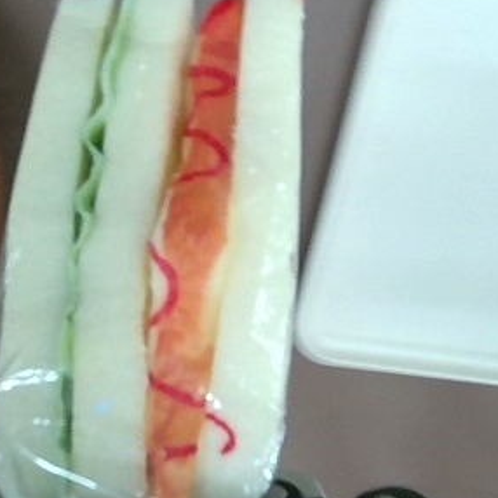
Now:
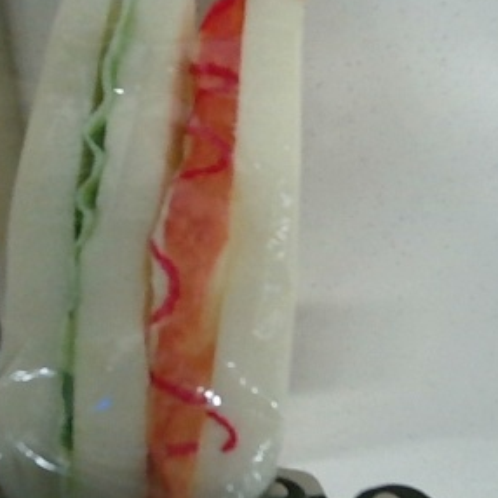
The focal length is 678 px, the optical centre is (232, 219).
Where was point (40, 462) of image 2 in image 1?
moved
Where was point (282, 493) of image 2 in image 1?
on the gripper
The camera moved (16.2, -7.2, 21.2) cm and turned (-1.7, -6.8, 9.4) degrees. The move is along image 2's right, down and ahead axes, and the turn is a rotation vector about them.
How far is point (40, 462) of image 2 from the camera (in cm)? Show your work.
Match in image 1: it moved, so can't triangulate
Estimated depth ≈ 10.8 cm
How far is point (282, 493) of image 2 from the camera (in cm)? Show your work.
Match in image 1: it moves with the camera, so can't triangulate
Estimated depth ≈ 11.6 cm
